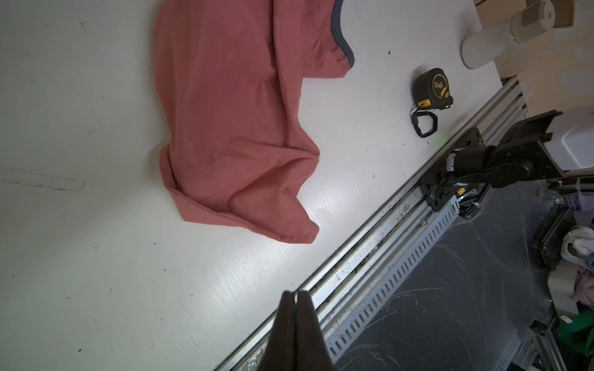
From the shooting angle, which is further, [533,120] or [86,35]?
[533,120]

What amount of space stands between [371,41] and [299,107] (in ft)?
0.581

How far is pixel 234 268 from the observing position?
27.5 cm

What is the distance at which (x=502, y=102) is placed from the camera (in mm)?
481

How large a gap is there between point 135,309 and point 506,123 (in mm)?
772

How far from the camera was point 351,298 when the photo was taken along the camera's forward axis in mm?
333

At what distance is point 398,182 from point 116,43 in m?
0.436

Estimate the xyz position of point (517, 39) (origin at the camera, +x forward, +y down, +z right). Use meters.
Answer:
(0.363, -0.239, 0.389)

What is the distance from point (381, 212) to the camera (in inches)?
14.10

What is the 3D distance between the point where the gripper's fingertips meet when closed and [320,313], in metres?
0.263

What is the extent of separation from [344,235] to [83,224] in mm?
327

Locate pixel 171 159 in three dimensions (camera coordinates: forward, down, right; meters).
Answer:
(0.237, -0.026, -0.142)

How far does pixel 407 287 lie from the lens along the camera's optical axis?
37.3 centimetres

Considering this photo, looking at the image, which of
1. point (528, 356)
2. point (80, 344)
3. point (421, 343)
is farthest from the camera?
point (528, 356)

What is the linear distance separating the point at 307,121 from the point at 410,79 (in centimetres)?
22.5

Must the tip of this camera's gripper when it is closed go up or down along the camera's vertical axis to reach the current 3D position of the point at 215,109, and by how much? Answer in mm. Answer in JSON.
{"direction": "up", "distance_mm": 136}

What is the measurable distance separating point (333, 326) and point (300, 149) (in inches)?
10.24

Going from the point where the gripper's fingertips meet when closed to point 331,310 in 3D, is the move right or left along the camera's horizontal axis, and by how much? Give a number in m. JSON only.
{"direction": "right", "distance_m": 0.055}

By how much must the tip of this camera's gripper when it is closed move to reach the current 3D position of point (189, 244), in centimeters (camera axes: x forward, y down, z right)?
(16.2, 1.9, -13.2)

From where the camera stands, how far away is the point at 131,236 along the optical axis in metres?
0.237

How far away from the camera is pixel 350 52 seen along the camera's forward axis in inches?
12.86

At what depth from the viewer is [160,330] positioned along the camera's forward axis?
246 millimetres

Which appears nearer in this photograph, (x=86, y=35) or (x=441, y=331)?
(x=86, y=35)

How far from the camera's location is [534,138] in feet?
0.930

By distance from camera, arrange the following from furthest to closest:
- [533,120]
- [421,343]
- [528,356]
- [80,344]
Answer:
[528,356] > [421,343] > [533,120] > [80,344]

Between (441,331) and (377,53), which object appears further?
(441,331)

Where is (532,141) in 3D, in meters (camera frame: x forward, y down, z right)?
(0.279, -0.054, 0.320)
